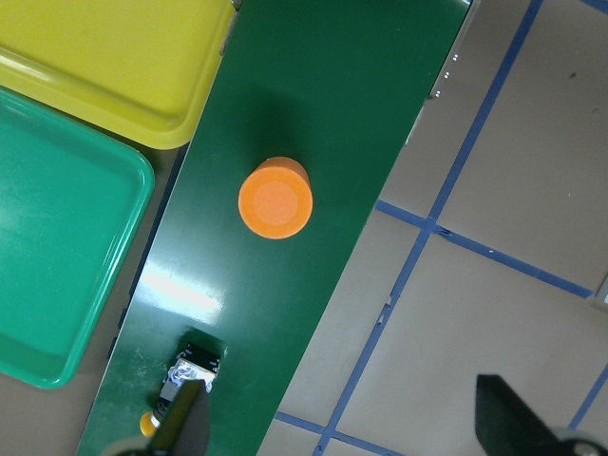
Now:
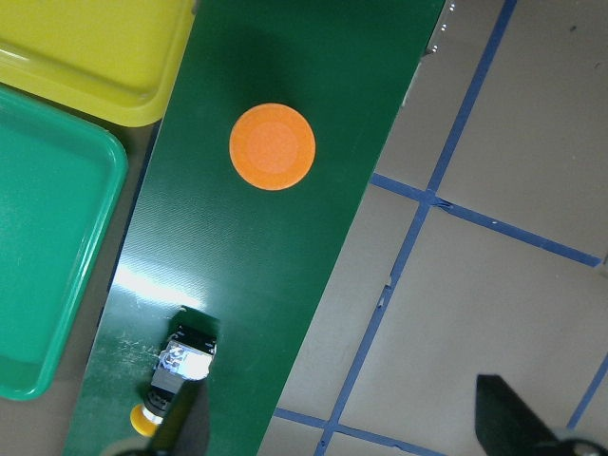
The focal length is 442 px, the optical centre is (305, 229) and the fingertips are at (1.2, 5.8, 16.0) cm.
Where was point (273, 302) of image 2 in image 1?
[273, 328]
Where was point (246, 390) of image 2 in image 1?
[245, 406]
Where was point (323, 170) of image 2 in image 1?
[323, 214]
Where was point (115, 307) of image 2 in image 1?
[132, 324]
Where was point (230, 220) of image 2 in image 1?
[237, 257]
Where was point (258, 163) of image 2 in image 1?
[262, 216]
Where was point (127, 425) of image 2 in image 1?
[137, 430]
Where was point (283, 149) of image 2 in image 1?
[284, 205]
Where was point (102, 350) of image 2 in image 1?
[118, 362]
